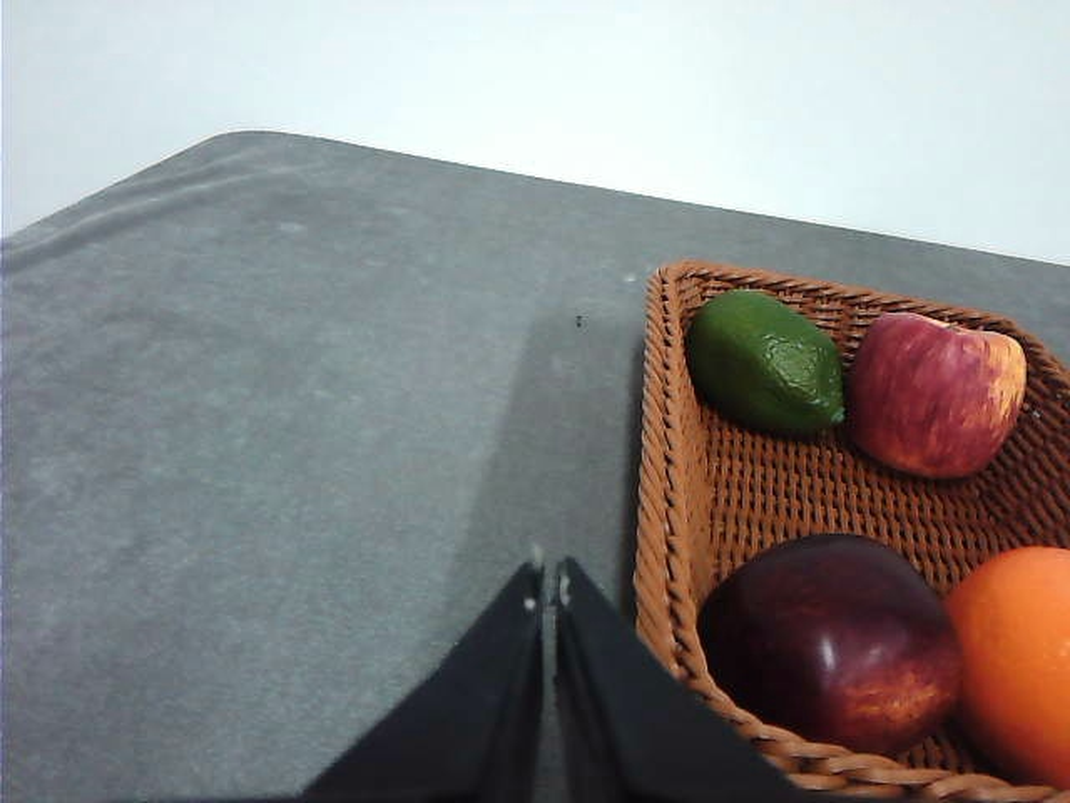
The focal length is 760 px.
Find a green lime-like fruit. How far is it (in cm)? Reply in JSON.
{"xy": [763, 363], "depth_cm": 34.2}
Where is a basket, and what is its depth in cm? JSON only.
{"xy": [726, 489], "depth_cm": 32.6}
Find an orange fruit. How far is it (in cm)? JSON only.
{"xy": [1008, 609], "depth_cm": 21.4}
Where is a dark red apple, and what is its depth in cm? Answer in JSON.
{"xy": [830, 639], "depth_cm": 19.3}
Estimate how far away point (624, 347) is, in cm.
44.8
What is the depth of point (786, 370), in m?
0.340
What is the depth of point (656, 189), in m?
0.709
